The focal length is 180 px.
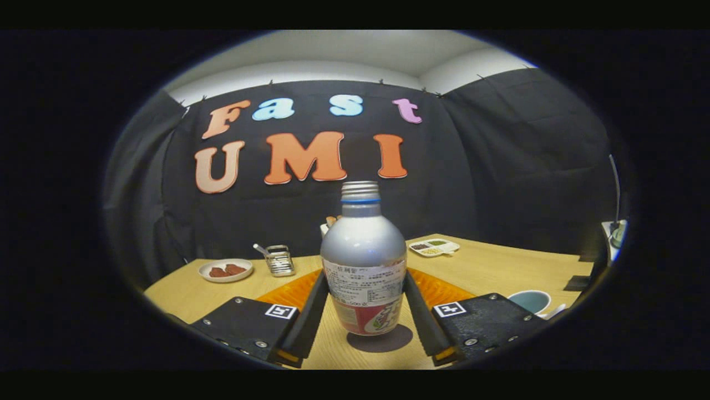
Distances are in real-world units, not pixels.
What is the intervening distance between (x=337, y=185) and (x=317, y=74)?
886 mm

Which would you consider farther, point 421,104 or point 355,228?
point 421,104

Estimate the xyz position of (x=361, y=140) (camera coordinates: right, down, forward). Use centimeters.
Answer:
(1.3, -37.2, 82.4)

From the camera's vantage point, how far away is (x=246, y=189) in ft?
2.29

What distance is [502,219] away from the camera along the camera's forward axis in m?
0.72

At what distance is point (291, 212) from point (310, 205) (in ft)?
0.30

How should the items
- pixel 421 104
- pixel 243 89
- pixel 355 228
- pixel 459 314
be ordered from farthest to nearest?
pixel 421 104, pixel 243 89, pixel 355 228, pixel 459 314

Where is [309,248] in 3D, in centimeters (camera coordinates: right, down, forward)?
(-22.6, 21.6, 79.1)

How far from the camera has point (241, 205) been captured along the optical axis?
69.7 centimetres

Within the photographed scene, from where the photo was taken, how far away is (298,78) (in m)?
0.80

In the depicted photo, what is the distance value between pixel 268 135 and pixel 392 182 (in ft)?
2.16

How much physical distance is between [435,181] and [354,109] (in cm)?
61.2

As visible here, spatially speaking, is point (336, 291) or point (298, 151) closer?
point (336, 291)

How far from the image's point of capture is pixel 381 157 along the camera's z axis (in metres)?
0.85

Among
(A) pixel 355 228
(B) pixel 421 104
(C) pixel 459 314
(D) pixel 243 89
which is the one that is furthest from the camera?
(B) pixel 421 104

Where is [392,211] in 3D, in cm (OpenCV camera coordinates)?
(16.6, 2.5, 87.9)

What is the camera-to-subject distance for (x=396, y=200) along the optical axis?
881mm

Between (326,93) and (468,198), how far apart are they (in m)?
1.03

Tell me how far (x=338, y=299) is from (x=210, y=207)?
874 mm

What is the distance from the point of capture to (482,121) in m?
0.71

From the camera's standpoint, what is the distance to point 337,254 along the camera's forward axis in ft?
0.36

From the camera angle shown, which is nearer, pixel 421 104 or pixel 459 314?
pixel 459 314

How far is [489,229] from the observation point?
2.660 feet
